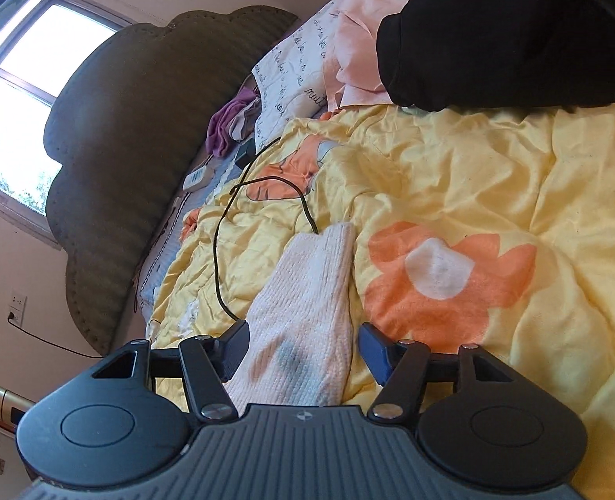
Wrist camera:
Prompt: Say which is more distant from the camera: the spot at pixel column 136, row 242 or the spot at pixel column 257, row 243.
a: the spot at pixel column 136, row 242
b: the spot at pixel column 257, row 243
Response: a

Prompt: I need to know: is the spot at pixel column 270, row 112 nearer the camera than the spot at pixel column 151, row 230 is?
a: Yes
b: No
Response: a

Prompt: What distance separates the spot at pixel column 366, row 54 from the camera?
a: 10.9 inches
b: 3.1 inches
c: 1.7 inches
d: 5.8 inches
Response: a

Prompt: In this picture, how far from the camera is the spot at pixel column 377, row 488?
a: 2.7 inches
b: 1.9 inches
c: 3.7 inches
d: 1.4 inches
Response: d

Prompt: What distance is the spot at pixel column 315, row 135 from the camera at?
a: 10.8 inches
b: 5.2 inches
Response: a

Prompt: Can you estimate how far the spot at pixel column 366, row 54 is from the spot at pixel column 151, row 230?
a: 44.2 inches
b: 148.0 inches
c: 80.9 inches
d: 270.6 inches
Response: a

